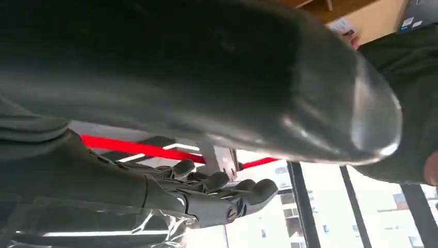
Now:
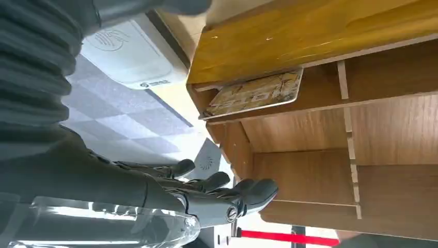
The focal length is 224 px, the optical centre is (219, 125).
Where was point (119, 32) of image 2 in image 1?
out of view
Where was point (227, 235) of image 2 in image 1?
[231, 168]
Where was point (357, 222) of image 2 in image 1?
[329, 14]
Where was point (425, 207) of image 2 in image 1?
out of view
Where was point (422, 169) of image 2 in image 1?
out of view
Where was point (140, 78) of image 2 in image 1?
out of view
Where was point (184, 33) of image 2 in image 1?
out of view
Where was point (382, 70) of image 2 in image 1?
out of view
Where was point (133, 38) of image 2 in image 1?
out of view
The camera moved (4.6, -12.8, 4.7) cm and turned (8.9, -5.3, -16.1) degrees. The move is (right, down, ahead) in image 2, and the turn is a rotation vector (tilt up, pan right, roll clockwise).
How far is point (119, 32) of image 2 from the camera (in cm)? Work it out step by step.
Match in image 1: out of view, so can't triangulate
Estimated depth ≈ 17.0 cm
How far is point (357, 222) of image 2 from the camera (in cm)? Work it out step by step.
Match in image 1: (329, 14)
Lens distortion: small
Corrected for the turn = (329, 14) rotated by (-8.9, 5.3, 16.1) degrees = (371, 86)
Parallax in y = 86 − 222 = -136 px
Pixels from centre = 86 − 125 = -39 px
Depth = (focal length × move down − pixels from centre × move ahead) ÷ parallax = (224 × (-12.8) − (-39) × 4.7) ÷ (-136) = (-2867.2 − (-183.3)) ÷ (-136) = -2683.9 ÷ (-136) = 19.7 cm
